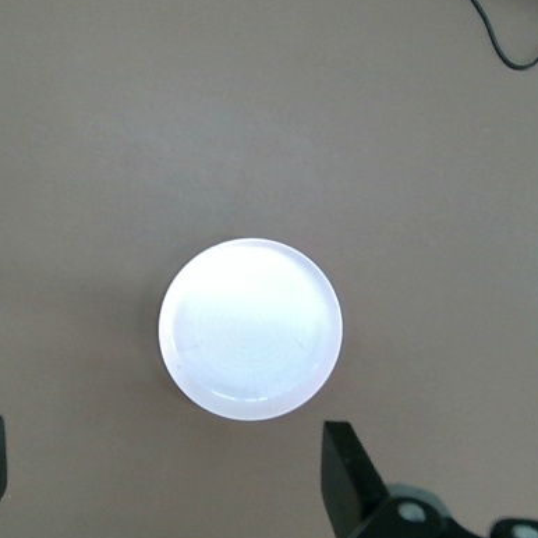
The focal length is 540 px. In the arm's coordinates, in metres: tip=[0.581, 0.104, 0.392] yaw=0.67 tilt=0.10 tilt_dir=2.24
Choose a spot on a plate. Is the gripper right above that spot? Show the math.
Plate: at (251, 322)
Going straight down, the gripper lands at: (190, 292)
Error right in the picture ≈ 0.062 m
Error up in the picture ≈ -0.033 m
Picture right, in the arm's axes = (cos(yaw), sin(yaw)) = (cos(0.67), sin(0.67)) = (0.784, 0.621)
Picture up, in the arm's axes = (-sin(yaw), cos(yaw)) = (-0.621, 0.784)
Move = error right * picture right + error up * picture up = 0.062 * (0.784, 0.621) + (-0.033) * (-0.621, 0.784) = (0.069, 0.013) m
Goal = tip + move = (0.581, 0.104) + (0.069, 0.013) = (0.650, 0.117) m
Distance to move = sqrt(0.069^2 + 0.013^2) = 0.070 m
Lined up (within 0.02 m)? 0.070 >= 0.02, so no
